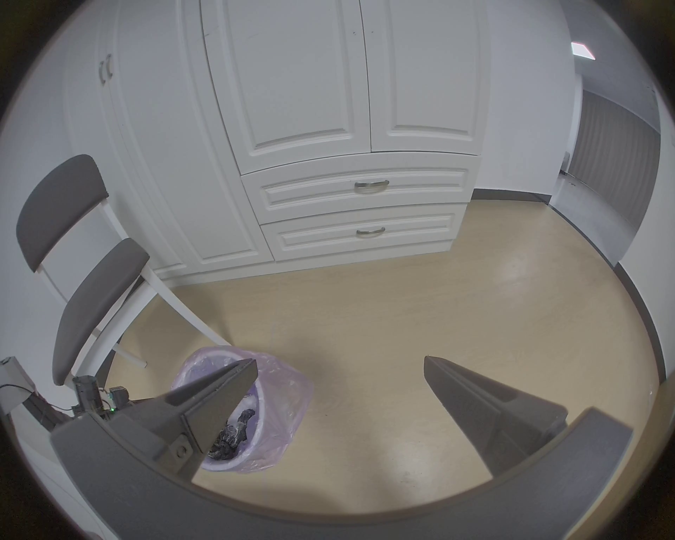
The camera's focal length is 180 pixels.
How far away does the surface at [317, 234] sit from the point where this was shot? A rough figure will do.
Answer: 67 cm
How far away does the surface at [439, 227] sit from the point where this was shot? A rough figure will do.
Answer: 68 cm
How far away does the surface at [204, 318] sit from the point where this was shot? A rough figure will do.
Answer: 67 cm
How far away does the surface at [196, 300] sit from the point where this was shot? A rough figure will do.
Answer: 74 cm
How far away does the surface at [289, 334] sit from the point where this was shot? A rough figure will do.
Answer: 59 cm
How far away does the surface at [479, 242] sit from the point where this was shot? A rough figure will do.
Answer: 81 cm
